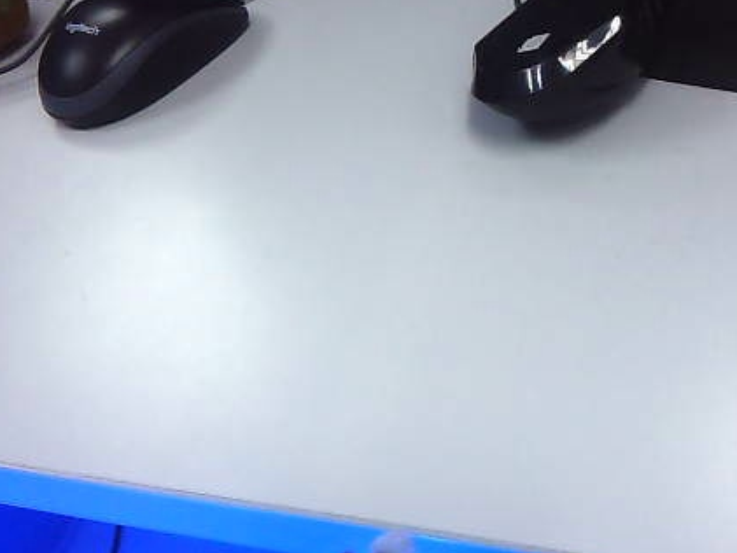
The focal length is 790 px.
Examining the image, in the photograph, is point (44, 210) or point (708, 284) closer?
point (708, 284)

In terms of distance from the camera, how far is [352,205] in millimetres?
302

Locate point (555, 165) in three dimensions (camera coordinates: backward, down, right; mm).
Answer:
(-300, -43, 72)

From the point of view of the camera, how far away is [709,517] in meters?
0.197

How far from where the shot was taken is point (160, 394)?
255 mm

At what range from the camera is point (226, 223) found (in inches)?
12.06

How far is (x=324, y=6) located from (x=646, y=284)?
246mm

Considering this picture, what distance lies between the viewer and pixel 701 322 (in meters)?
0.237

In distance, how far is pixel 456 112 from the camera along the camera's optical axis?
33.3 cm

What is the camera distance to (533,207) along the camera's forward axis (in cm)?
28.5

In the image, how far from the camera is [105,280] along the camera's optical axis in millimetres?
295

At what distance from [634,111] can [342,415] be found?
0.176 meters

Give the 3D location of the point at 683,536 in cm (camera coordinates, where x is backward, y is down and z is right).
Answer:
(-19.5, 6.5, 7.8)

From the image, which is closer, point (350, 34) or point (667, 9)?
point (667, 9)

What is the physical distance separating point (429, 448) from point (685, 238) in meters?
0.115

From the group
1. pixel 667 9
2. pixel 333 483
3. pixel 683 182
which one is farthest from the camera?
pixel 667 9

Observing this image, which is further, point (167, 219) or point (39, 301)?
point (167, 219)

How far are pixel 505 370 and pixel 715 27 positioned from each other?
0.686ft

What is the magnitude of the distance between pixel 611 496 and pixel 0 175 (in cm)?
27.9

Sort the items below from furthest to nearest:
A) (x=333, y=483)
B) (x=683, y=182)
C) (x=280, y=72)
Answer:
(x=280, y=72) → (x=683, y=182) → (x=333, y=483)

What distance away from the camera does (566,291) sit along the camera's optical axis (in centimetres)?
25.5

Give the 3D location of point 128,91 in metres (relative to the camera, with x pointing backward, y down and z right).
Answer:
(-0.360, -0.081, -0.105)

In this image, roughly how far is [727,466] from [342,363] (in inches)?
4.52
